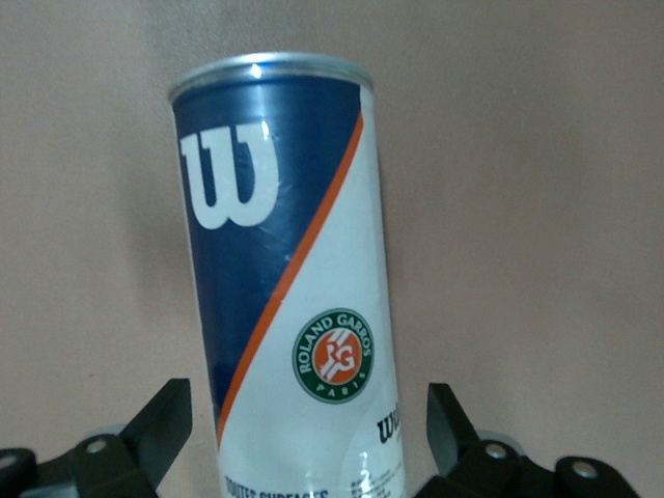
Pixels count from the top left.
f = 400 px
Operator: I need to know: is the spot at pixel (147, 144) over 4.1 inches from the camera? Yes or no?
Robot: Yes.
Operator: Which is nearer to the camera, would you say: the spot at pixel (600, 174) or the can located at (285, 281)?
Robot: can located at (285, 281)
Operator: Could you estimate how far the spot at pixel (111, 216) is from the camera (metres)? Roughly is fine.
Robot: 0.19
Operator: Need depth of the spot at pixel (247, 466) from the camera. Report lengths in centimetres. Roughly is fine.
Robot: 13
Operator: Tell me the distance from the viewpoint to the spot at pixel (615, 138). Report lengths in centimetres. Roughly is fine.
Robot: 21
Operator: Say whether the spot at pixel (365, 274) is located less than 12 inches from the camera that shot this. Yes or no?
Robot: Yes.
